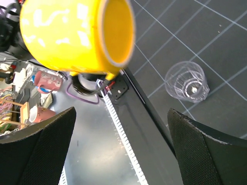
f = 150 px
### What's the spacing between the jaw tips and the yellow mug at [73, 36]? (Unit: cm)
7.9 centimeters.

